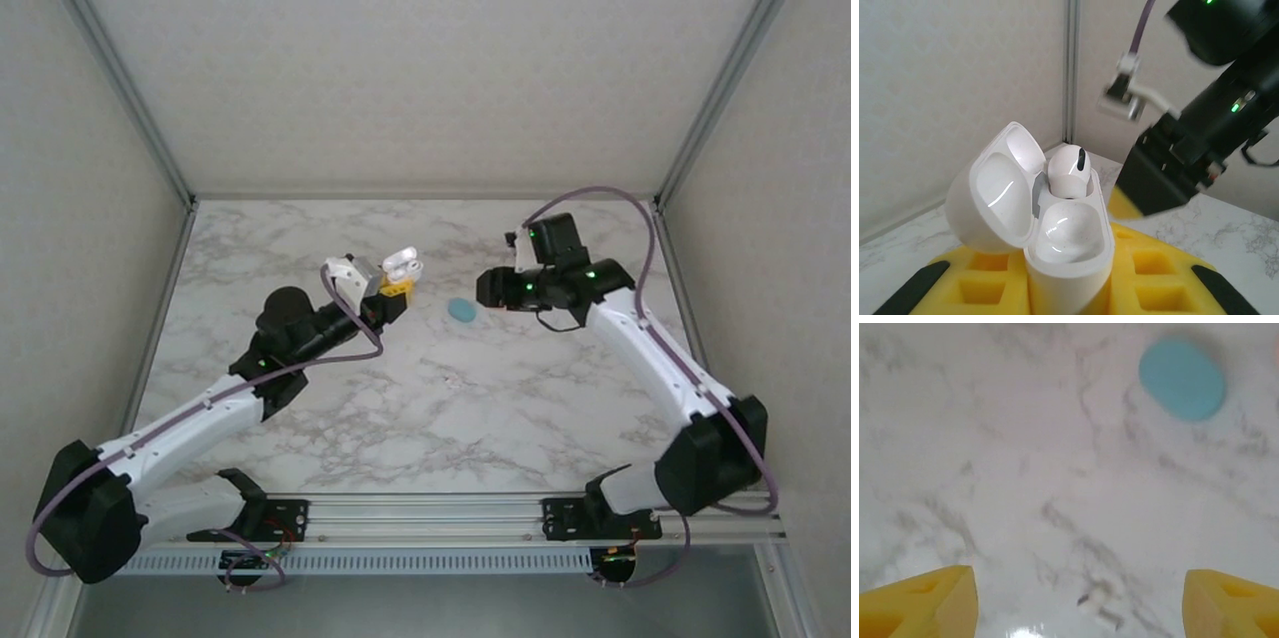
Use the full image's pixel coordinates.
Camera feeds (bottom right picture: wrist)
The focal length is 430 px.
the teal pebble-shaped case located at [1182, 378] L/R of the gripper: Right
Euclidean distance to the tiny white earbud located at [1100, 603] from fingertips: 228 millimetres
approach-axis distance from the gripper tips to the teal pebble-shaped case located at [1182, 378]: 188 millimetres
